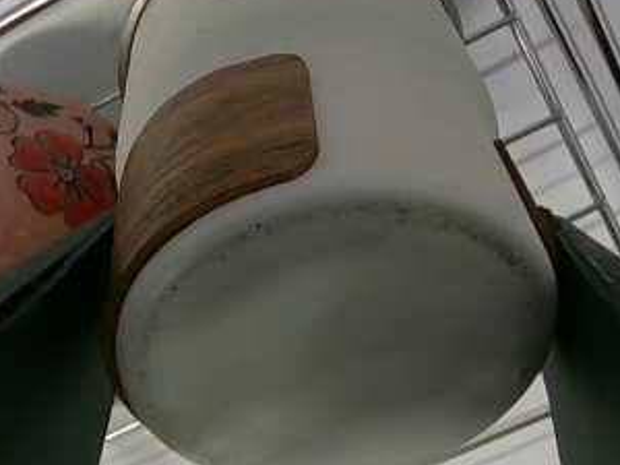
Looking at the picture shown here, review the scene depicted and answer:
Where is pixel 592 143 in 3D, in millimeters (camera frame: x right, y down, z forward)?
(83, -26, 234)

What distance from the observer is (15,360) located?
0.336ft

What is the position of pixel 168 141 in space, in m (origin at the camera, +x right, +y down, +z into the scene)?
(-0.021, -0.014, 0.122)

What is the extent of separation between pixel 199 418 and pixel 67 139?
0.313 ft

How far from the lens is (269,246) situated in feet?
0.34

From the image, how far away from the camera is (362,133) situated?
0.363 ft

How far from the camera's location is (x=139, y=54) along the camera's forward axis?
0.527 ft

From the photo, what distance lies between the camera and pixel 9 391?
0.331 ft

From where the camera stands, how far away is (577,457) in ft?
0.39

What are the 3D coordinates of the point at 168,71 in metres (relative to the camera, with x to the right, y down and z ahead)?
(-0.024, -0.028, 0.140)

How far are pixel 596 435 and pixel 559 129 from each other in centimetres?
14.0

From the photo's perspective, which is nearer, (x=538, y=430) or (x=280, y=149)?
(x=280, y=149)

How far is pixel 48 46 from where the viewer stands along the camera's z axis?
22.5 cm

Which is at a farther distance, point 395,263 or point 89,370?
point 89,370

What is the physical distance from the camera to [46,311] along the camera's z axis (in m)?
0.11

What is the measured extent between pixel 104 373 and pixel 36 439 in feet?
0.08

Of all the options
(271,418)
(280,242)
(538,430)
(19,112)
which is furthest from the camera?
(538,430)

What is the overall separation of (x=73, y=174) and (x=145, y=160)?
0.07 m

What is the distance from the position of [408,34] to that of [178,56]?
0.04 meters

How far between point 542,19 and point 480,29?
17 millimetres

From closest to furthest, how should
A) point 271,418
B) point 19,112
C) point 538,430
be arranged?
point 271,418, point 19,112, point 538,430

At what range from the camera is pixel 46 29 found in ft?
0.73
